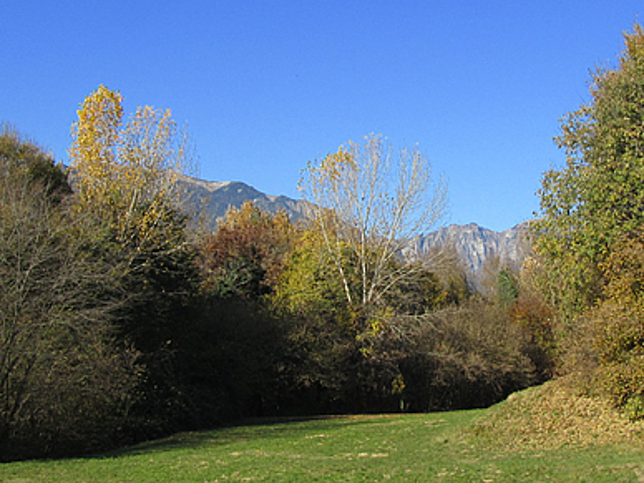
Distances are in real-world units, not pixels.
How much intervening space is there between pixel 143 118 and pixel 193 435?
42.9ft

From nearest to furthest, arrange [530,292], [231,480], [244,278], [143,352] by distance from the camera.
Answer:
[231,480] < [143,352] < [244,278] < [530,292]

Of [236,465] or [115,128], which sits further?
[115,128]

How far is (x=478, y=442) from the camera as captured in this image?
22.1 m

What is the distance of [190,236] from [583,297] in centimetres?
1980

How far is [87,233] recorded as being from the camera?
27.1 meters

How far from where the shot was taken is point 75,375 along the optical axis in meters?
23.6

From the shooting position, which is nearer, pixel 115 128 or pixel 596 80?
pixel 596 80

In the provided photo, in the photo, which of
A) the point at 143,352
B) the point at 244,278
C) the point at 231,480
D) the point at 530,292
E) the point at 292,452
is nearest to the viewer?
the point at 231,480

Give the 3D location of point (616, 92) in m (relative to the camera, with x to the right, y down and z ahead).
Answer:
(8.30, -4.21, 23.16)

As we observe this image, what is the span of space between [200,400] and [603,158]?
64.2 feet

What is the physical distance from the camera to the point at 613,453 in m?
17.1

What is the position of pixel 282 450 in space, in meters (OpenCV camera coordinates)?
(-1.01, 5.62, 23.19)

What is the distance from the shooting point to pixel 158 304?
31.6 m

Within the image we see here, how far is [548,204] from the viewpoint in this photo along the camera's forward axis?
23534mm

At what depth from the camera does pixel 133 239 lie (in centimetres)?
3232

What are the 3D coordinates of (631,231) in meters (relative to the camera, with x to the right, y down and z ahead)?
(8.15, -0.26, 21.68)

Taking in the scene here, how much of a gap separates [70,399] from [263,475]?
26.3ft

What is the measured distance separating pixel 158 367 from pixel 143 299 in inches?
142

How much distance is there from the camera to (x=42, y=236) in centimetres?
2394

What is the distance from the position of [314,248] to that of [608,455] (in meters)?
27.8

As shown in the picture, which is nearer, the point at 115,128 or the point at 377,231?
the point at 115,128

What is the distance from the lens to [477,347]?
42.6 meters
